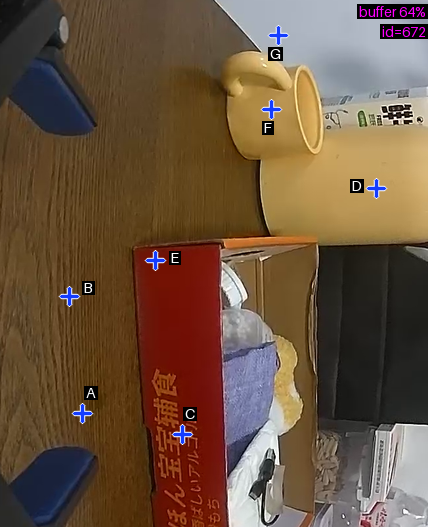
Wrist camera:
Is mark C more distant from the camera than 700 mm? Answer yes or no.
No.
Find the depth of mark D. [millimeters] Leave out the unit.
491
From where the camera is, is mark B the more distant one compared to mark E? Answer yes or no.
No.
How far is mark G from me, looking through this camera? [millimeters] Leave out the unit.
852
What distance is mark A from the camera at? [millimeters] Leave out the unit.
289
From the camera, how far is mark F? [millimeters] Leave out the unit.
456
